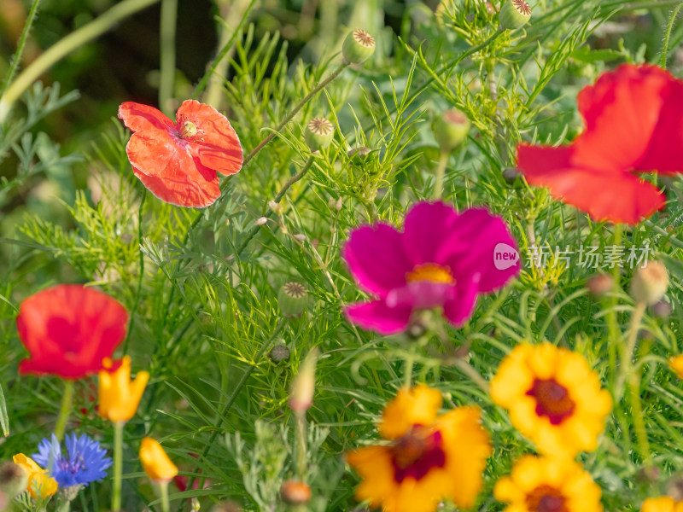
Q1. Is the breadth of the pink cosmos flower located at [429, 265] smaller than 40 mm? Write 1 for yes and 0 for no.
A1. 0

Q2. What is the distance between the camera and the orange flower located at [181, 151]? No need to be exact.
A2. 551 mm

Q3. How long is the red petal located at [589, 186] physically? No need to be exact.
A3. 57 mm

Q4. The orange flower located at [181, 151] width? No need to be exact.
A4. 62 mm

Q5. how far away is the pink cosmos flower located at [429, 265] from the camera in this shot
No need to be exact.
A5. 453 mm

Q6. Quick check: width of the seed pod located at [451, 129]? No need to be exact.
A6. 15 mm

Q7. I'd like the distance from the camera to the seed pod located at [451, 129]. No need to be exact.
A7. 464 mm

